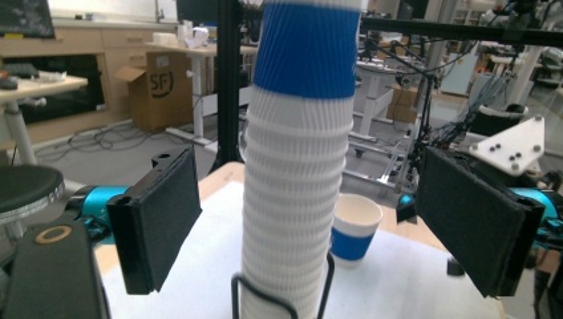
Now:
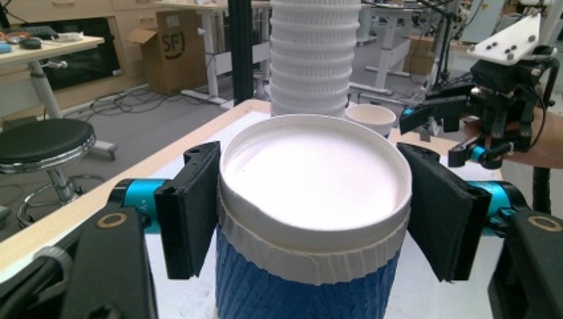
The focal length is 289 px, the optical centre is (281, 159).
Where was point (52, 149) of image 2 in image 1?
[12, 201]
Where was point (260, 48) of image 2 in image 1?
[248, 91]
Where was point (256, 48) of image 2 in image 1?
[244, 91]
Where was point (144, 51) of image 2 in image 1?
[130, 88]
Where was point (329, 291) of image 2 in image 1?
moved
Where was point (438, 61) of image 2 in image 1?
[421, 116]
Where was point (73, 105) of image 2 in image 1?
[50, 139]
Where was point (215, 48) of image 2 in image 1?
[204, 88]
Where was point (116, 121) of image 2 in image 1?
[93, 159]
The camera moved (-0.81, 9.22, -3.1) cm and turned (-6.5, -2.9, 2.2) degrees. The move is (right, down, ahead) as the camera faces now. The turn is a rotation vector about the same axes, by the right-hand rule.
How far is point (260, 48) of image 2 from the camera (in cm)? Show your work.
Match in image 1: (248, 91)
Lens distortion: small
Corrected for the turn = (248, 91) rotated by (6.5, 2.9, -2.2) degrees = (259, 57)
Shift in y = 57 - 48 = 9 px, too small to triangulate
Estimated depth: about 258.3 cm
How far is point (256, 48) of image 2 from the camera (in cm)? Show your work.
Match in image 1: (244, 91)
Lens distortion: small
Corrected for the turn = (244, 91) rotated by (6.5, 2.9, -2.2) degrees = (255, 57)
Shift in y = 57 - 48 = 9 px, too small to triangulate
Estimated depth: about 253.8 cm
